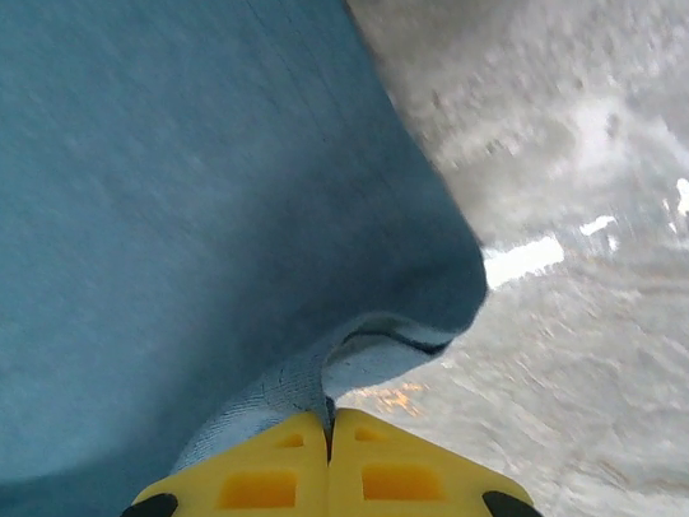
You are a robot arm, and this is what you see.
Question: How far is the point at (122,325) from where the picture was taken?
Answer: Roughly 0.174 m.

Question: How far away does the point at (480,445) sit from the point where this was shot?
Answer: Roughly 0.170 m.

Question: How far is the point at (369,381) from where the picture was taken?
Answer: Roughly 0.148 m.

